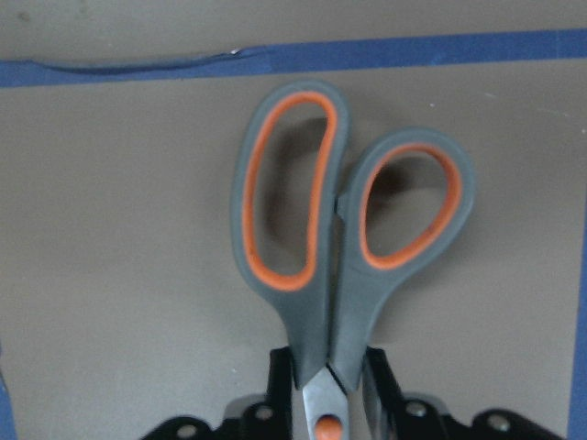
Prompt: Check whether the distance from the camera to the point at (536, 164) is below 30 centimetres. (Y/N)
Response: Y.

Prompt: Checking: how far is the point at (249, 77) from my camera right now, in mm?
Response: About 154 millimetres.

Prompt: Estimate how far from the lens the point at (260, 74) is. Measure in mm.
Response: About 154 millimetres.

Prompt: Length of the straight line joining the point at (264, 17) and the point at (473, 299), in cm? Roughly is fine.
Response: About 13 centimetres.

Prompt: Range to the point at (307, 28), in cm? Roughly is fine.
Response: About 15 centimetres.

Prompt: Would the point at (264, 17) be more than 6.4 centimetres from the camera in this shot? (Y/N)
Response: Y.

